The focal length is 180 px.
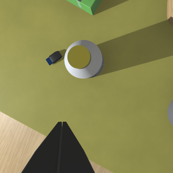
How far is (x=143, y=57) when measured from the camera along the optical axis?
0.333 m

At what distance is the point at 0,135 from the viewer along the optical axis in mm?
1066

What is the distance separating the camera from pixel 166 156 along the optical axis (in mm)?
339

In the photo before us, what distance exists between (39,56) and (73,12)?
108 millimetres

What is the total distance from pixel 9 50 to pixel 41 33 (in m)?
0.077

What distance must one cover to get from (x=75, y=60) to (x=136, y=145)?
0.694 feet

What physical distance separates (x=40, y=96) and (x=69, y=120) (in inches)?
3.03

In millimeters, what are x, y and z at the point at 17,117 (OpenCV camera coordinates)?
(-145, 66, 375)

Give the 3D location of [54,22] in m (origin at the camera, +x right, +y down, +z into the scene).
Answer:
(-0.063, -0.125, 0.352)

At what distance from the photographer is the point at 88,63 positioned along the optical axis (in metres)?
0.236

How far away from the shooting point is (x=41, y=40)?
0.358 m

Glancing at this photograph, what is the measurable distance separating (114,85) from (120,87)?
0.040 feet

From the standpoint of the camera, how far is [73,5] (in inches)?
13.57

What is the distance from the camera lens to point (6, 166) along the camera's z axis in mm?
1073

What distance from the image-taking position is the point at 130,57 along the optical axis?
33.6cm

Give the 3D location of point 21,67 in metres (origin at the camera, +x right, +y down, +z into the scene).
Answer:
(-0.133, -0.039, 0.367)

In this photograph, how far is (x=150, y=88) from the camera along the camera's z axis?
13.19 inches
